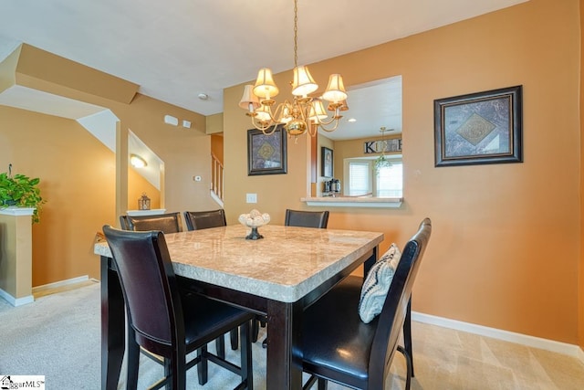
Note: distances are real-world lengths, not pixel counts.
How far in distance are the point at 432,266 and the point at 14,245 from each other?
419 centimetres

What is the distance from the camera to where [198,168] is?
4617 millimetres

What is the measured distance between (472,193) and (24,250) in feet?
14.5

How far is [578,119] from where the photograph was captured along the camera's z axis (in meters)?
1.84

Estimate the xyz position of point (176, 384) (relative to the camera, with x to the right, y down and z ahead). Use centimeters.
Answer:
(-44, 73, 101)

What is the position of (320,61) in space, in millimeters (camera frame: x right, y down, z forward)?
(314, -1457, 2889)

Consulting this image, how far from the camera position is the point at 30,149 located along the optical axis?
3.43 metres

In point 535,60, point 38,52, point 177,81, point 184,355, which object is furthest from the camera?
point 177,81

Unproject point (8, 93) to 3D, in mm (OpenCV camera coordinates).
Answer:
(-3013, -1077, 2809)

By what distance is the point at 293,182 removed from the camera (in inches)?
121

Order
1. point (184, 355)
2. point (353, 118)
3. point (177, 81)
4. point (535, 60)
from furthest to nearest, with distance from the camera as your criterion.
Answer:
1. point (353, 118)
2. point (177, 81)
3. point (535, 60)
4. point (184, 355)

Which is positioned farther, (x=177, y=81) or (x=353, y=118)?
(x=353, y=118)

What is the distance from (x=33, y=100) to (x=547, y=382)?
5.19 meters

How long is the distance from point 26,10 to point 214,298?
2781mm

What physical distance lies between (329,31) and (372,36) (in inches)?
16.4

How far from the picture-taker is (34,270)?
3.49m

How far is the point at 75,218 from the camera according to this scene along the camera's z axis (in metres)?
3.87

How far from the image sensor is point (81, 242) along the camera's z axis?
394 cm

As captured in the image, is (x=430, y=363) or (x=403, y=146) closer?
(x=430, y=363)

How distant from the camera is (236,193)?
3.55 m

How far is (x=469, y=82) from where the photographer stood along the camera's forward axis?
7.15 feet

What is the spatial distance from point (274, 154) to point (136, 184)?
266 cm

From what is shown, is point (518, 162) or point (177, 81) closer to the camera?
point (518, 162)
